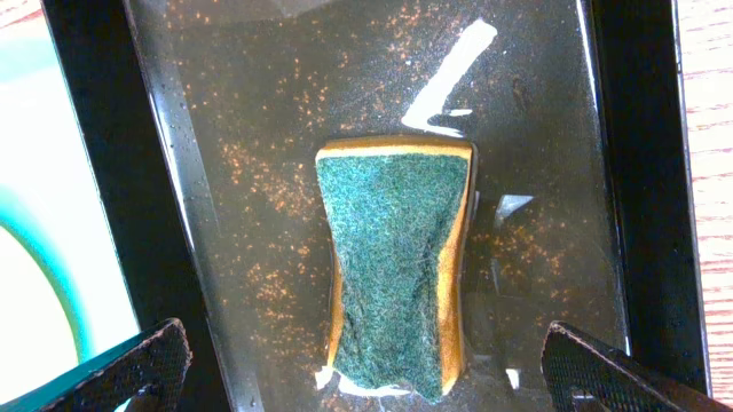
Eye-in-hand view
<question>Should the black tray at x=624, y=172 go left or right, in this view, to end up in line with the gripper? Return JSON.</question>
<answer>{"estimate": "left"}</answer>
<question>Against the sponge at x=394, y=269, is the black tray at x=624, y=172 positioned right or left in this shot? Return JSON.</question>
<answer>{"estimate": "right"}</answer>
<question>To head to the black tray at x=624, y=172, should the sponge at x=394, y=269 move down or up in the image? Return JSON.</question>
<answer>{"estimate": "up"}</answer>
